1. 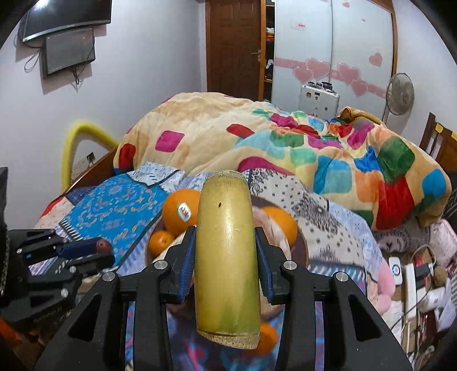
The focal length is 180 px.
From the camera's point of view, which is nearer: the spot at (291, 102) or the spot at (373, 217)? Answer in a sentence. The spot at (373, 217) is in front.
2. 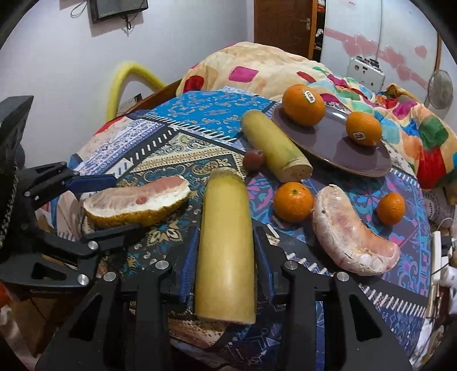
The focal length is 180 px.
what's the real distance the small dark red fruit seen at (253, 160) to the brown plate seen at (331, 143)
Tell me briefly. About 134 millimetres apart.
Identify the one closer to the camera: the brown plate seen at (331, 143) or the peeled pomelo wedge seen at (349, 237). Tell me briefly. Looks like the peeled pomelo wedge.
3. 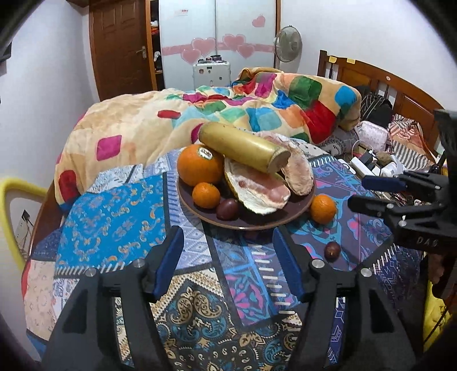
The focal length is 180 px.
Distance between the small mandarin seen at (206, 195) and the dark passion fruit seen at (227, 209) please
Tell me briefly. Roughly 29 millimetres in a straight line.
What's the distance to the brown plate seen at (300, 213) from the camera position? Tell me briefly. 182 millimetres, roughly.
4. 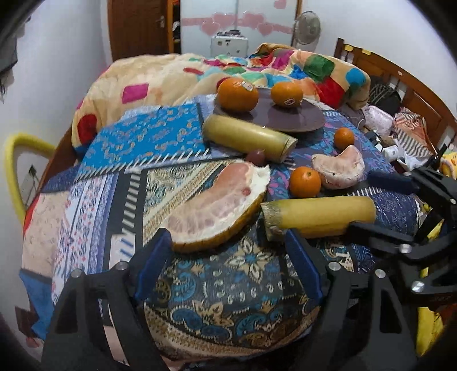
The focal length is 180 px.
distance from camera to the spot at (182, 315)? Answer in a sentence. It's roughly 94 millimetres from the lens.
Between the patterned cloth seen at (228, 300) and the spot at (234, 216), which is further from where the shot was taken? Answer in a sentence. The spot at (234, 216) is the farther one.
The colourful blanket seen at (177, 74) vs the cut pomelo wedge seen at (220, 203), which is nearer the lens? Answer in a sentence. The cut pomelo wedge is closer.
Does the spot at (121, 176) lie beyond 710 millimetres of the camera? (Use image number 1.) No.
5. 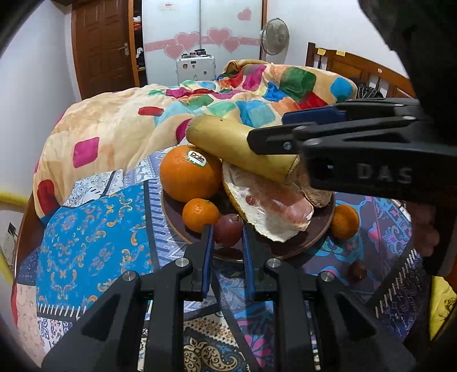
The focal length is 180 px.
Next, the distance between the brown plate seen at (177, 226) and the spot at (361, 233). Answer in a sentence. That's roughly 201 millimetres.
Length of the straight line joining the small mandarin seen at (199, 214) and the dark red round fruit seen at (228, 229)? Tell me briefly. Close to 36 millimetres.
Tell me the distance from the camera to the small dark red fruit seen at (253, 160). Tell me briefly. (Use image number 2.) 167 millimetres.
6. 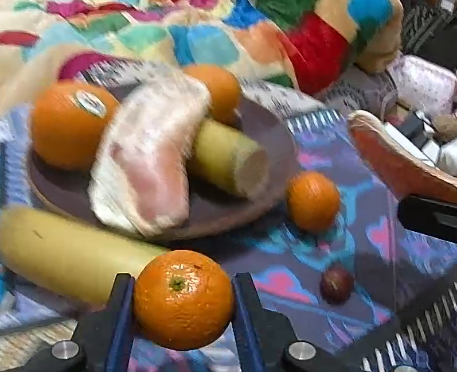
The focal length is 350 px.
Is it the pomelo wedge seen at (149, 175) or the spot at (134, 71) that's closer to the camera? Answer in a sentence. It's the pomelo wedge seen at (149, 175).
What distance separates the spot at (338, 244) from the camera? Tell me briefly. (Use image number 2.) Close to 101 millimetres.
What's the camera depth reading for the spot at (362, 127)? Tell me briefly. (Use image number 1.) Approximately 543 millimetres.
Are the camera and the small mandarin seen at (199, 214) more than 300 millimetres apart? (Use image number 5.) No.
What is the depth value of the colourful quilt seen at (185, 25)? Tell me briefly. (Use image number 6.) Roughly 594 millimetres.
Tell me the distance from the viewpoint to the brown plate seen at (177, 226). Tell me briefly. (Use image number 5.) Approximately 150 millimetres.
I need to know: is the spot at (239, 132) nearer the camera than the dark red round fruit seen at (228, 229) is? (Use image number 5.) No.
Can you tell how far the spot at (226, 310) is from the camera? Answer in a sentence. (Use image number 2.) I'd say 73 millimetres.
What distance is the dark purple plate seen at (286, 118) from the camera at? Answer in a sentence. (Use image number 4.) I'd say 272 millimetres.
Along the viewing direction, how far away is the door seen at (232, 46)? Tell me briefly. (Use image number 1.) Looks like 1853 millimetres.
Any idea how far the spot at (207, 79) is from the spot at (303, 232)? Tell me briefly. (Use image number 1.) Looks like 2733 millimetres.
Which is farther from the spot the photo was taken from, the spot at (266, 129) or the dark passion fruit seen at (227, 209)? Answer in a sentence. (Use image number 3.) That would be the spot at (266, 129).
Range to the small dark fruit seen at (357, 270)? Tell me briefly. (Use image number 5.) 113 millimetres or so.
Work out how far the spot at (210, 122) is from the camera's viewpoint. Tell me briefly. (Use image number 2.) About 246 millimetres from the camera.
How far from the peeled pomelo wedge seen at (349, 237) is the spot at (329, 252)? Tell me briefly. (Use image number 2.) About 19 millimetres apart.
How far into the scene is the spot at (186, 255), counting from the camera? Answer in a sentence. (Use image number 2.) It's 85 millimetres away.
